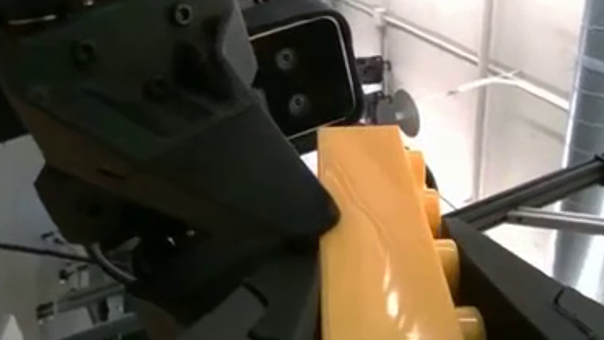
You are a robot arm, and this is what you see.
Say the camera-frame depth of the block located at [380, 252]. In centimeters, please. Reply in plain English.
The distance from the camera to the block located at [380, 252] is 8.6 centimeters.

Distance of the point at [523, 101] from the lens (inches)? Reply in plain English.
The z-distance from the camera to the point at [523, 101] is 112.2 inches.

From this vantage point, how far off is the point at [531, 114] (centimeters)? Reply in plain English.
The depth of the point at [531, 114] is 282.0 centimeters.

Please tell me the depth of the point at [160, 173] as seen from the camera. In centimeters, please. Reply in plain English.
From where the picture was taken, the point at [160, 173] is about 10.5 centimeters away.

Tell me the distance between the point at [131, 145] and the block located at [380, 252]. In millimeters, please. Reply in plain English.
The 3D distance between the point at [131, 145] and the block located at [380, 252] comes to 57 millimeters.

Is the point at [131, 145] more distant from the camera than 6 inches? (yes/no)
No

